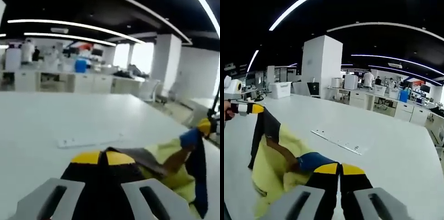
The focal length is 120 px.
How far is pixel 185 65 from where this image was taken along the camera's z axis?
148.84 inches

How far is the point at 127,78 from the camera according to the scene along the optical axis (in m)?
2.611

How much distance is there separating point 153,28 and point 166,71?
1672 mm

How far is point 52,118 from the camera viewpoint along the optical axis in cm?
49.9

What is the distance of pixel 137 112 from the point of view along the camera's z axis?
0.776 metres

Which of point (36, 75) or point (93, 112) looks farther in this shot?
point (36, 75)

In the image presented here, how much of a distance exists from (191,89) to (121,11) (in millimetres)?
3608

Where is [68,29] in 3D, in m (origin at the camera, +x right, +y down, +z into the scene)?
(-2.027, -3.981, 4.694)

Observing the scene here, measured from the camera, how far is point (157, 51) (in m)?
3.946

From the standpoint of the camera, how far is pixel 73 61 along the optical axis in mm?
2080

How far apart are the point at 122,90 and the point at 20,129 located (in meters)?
2.999

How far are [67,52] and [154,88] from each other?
4.593 meters

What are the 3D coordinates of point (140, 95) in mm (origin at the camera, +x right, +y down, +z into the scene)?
(637, -298, 2431)

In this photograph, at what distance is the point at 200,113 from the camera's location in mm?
1598

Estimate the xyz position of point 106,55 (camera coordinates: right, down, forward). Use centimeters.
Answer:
(-17.7, -282.1, 574.8)

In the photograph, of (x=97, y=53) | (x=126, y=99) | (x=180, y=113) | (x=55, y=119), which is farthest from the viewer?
(x=97, y=53)

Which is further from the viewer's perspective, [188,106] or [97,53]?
[97,53]

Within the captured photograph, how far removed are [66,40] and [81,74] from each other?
4603mm

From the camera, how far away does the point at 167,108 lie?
3.405 metres

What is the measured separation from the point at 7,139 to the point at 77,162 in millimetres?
386

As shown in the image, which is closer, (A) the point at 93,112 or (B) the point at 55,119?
(B) the point at 55,119

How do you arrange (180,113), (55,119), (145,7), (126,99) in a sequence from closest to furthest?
(55,119) < (126,99) < (145,7) < (180,113)

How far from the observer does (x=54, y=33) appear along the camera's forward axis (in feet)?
15.525
